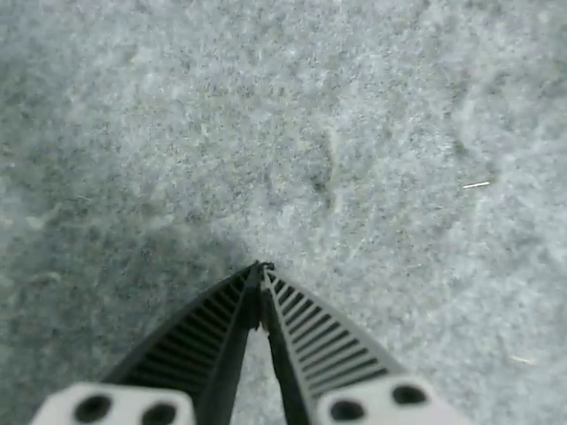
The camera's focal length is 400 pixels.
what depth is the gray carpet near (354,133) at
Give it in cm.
13.8

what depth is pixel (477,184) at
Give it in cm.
13.5

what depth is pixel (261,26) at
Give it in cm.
14.2

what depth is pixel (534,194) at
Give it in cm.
13.5

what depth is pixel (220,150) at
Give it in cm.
13.9

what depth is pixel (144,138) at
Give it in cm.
14.0

